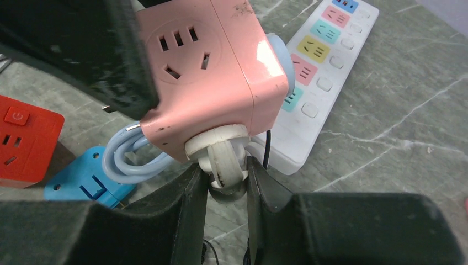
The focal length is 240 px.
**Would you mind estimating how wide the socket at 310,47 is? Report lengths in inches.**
1.4

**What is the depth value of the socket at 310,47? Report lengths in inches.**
11.0

